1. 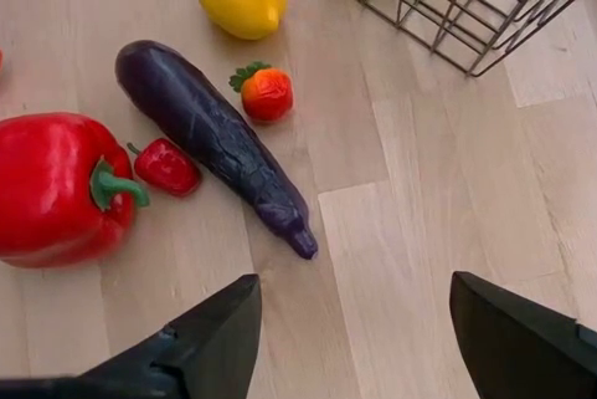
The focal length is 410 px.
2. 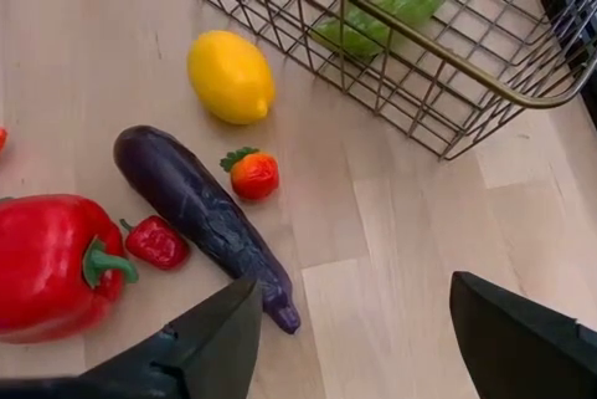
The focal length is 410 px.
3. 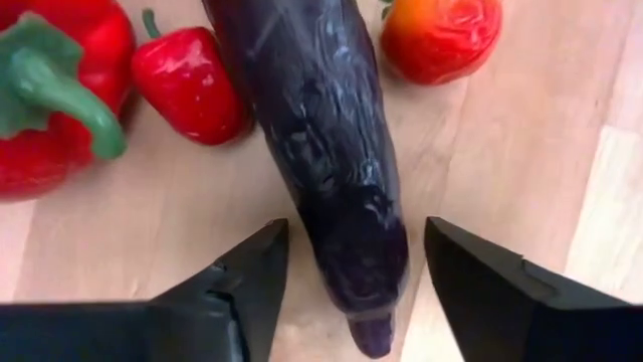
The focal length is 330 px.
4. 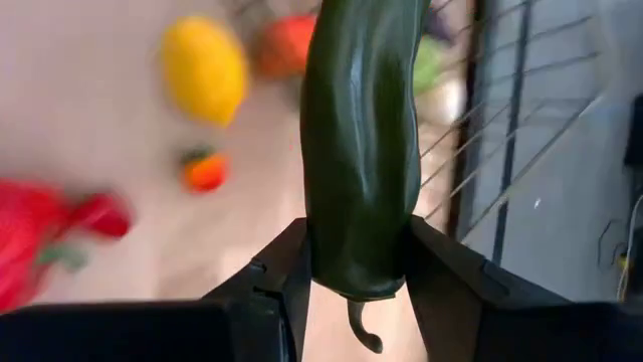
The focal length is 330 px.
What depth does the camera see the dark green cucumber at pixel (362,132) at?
0.090 m
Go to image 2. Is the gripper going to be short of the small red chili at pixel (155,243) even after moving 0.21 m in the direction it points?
no
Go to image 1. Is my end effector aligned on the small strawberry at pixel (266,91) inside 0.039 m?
no
